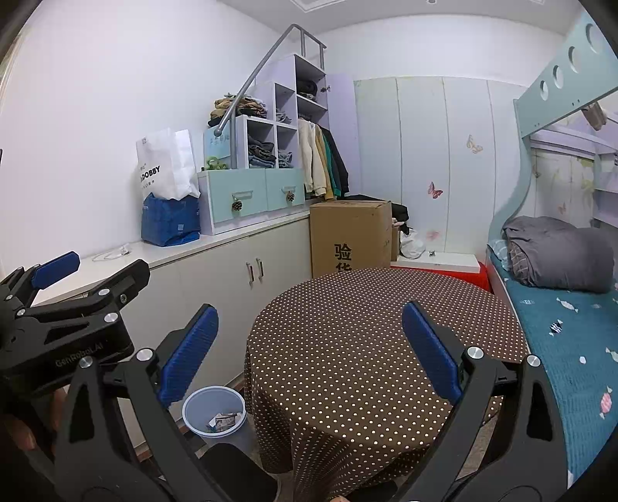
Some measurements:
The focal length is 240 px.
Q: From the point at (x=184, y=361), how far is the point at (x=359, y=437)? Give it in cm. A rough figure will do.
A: ~24 centimetres
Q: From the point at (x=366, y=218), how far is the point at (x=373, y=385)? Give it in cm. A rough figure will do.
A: ~109 centimetres
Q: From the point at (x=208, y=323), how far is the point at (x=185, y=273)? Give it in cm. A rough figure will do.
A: ~81 centimetres
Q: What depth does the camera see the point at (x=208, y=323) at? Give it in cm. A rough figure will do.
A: Depth: 10 centimetres.
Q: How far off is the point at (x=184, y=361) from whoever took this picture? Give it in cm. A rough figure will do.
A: 7 centimetres.
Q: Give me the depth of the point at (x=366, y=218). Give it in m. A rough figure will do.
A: I'd estimate 1.29 metres.
